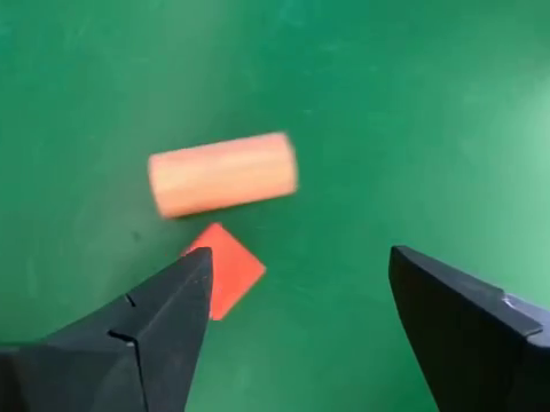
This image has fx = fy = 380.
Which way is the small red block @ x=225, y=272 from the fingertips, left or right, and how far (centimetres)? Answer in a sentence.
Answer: I'd say 3.3 centimetres to the left.
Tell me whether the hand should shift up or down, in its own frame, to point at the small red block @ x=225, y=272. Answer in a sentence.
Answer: It's down in the gripper's frame.
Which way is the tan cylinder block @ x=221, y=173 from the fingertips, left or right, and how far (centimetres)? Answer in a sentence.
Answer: I'd say 3.4 centimetres to the left.
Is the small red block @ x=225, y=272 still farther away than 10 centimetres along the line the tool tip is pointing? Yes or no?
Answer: no
